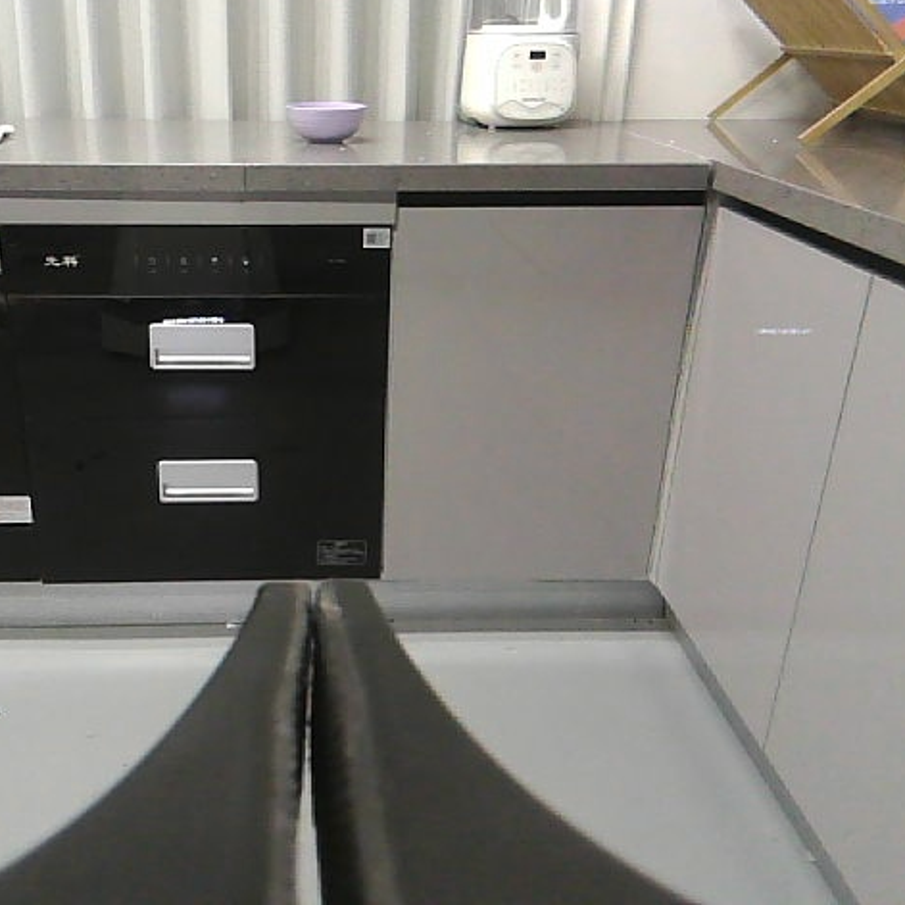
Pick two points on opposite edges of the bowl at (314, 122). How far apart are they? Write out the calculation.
Actual span ≈ 11.6 cm
Endpoints: (289, 122), (360, 122)
Apparent span = 360 - 289 = 71 px
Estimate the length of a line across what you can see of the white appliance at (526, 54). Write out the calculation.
Actual span ≈ 20.8 cm
Endpoints: (464, 54), (577, 54)
Apparent span = 577 - 464 = 113 px
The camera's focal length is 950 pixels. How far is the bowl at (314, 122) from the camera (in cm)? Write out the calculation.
Depth = focal length * actual span / apparent span = 950 * 11.6 / 71 = 155.2 cm
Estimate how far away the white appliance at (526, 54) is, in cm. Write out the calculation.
Depth = focal length * actual span / apparent span = 950 * 20.8 / 113 = 174.9 cm
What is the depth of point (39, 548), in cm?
162.2
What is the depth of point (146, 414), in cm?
152.6
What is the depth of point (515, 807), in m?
0.07
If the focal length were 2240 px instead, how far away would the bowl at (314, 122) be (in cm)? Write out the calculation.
Depth = focal length * actual span / apparent span = 2240 * 11.6 / 71 = 366.0 cm
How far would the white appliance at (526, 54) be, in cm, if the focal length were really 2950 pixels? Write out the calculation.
Depth = focal length * actual span / apparent span = 2950 * 20.8 / 113 = 543.0 cm
